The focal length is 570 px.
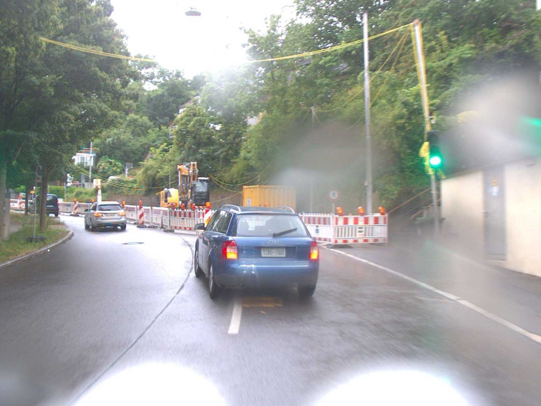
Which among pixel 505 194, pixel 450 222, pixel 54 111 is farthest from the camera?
pixel 54 111

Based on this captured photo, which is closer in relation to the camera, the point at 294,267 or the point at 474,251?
the point at 294,267

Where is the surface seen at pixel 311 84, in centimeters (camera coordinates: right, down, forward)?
(258, -707, 3557)

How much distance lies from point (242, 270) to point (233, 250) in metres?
0.38

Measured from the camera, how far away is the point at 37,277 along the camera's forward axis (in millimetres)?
11912

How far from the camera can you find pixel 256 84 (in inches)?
1621

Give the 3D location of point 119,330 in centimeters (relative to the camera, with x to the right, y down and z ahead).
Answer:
(-183, 147, 681)

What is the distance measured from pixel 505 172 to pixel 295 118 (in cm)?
2217

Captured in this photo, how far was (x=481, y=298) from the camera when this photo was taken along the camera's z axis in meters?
9.11

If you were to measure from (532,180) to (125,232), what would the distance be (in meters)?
20.3

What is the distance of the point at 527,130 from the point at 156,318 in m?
8.46

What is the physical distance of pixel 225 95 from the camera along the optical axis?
42.6 metres

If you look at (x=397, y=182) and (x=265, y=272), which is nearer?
(x=265, y=272)

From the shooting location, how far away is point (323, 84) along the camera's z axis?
108ft

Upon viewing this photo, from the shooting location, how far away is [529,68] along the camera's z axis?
2332 centimetres

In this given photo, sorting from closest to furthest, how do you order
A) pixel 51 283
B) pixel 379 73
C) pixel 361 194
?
pixel 51 283, pixel 361 194, pixel 379 73

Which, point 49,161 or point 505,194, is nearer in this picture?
point 505,194

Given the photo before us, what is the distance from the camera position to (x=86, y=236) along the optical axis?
25.1 meters

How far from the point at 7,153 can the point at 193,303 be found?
1150 centimetres

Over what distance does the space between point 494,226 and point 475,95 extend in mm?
11195

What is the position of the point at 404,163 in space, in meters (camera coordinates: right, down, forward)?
(5.21, -1.49, 22.06)

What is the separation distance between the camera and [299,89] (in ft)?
116

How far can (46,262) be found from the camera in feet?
49.1
